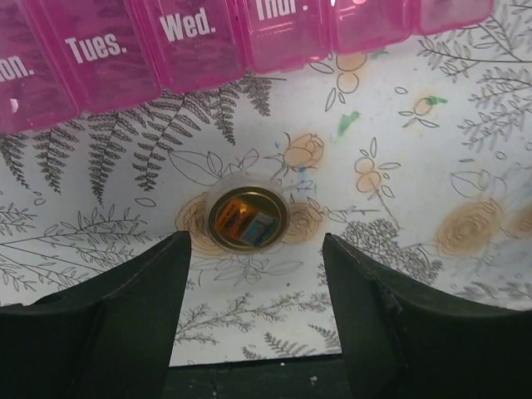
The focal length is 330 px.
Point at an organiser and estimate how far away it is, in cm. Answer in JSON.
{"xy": [194, 36], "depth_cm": 10.0}
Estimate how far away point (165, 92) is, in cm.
12.8
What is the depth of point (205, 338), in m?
0.208
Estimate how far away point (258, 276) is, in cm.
18.6
